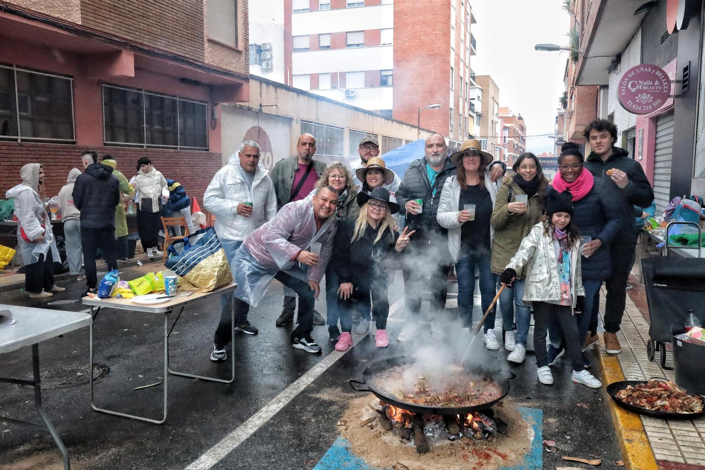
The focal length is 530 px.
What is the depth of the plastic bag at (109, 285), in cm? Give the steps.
Opposite edges: (115, 269), (100, 298)
Physical size ≈ 23.9 cm
Apparent size = √((115 − 100)² + (298 − 269)²) = 33 px
Depth = focal length × physical size / apparent size = 530 × 23.9 / 33 = 383.8 cm
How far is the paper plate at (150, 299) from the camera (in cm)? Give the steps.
Opposite edges: (131, 299), (174, 296)
Physical size ≈ 31.1 cm
Apparent size = √((174 − 131)² + (299 − 296)²) = 43 px
Depth = focal length × physical size / apparent size = 530 × 31.1 / 43 = 383.3 cm
